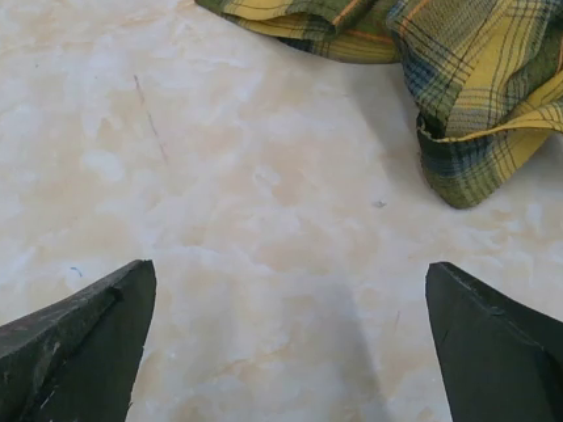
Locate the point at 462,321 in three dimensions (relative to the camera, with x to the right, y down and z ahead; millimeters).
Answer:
(43, 26, 119)

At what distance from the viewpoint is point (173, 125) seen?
0.269 meters

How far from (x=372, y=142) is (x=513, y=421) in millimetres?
186

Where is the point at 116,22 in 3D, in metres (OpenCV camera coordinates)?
(-0.099, -0.113, 0.312)

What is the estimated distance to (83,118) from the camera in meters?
0.271

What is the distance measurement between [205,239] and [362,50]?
0.454 feet

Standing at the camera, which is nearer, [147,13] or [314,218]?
[314,218]

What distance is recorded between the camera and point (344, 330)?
210 mm

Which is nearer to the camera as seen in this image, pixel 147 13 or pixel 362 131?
pixel 362 131

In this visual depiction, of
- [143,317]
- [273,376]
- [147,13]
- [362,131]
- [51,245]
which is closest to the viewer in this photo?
[143,317]

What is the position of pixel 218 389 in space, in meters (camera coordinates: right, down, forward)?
(-0.024, 0.069, 0.198)

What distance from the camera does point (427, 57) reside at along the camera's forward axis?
219mm

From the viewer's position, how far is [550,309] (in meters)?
0.214

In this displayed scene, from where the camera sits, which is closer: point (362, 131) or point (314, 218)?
point (314, 218)

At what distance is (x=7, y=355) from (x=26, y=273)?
0.510ft

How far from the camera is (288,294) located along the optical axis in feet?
0.717

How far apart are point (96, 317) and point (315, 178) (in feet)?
0.508

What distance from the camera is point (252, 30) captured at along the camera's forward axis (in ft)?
1.007

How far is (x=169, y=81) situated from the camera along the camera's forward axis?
0.935 ft

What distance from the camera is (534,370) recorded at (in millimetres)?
84

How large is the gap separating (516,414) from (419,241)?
0.144 metres

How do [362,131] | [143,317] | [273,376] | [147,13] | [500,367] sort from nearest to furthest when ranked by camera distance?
[500,367]
[143,317]
[273,376]
[362,131]
[147,13]

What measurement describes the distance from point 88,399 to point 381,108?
0.215 m
